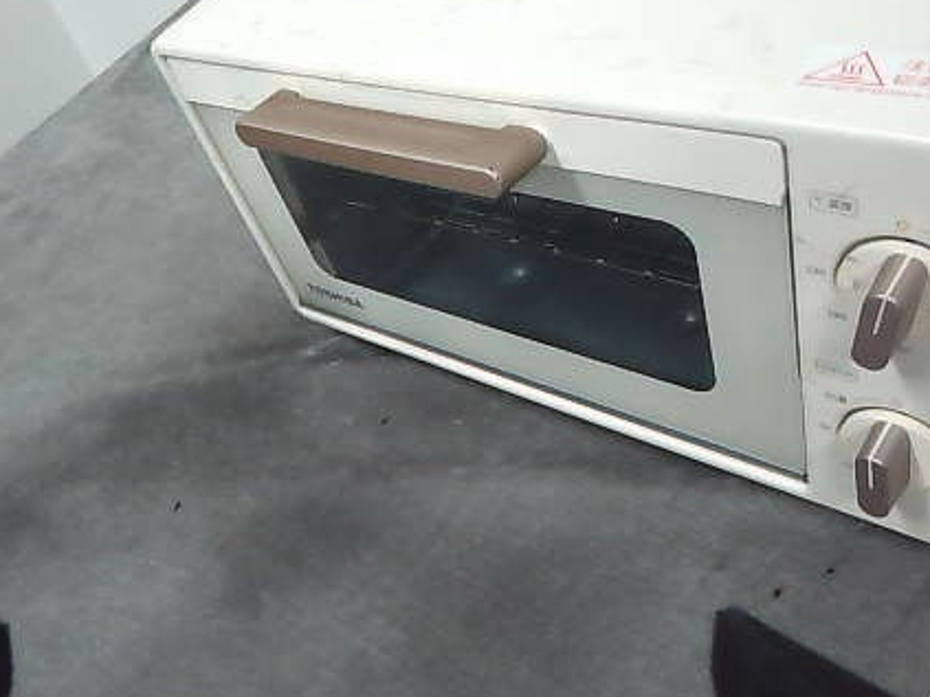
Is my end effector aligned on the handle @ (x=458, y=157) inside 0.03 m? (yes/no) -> no
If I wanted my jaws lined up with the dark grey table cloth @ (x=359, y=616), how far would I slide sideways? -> My estimate is 0.001 m left.
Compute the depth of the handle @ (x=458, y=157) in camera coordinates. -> It's about 0.337 m away.
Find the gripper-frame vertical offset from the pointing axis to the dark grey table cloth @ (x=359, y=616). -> You'd move 0.184 m down.
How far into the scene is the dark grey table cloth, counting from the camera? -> Looks like 0.456 m.
